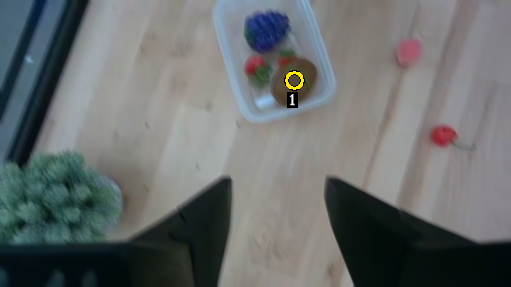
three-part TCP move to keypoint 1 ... right by 34 mm, up by 23 mm, forward by 231 mm
